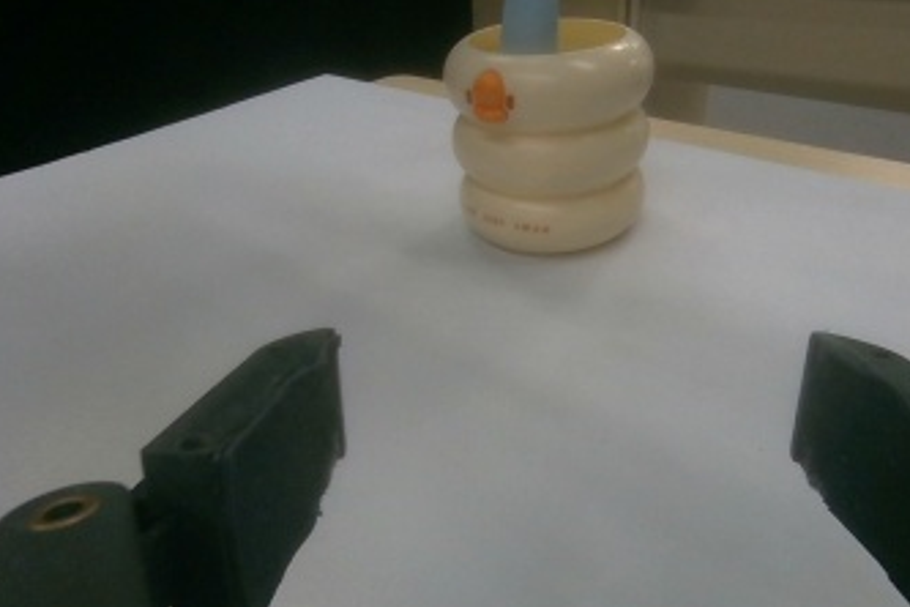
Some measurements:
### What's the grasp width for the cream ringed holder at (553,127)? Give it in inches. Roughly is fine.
4 inches.

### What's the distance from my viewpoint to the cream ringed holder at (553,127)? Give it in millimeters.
274 millimeters.

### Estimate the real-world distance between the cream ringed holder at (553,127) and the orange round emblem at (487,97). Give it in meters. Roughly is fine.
0.03 meters.

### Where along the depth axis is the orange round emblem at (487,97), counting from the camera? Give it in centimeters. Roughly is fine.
27 centimeters.

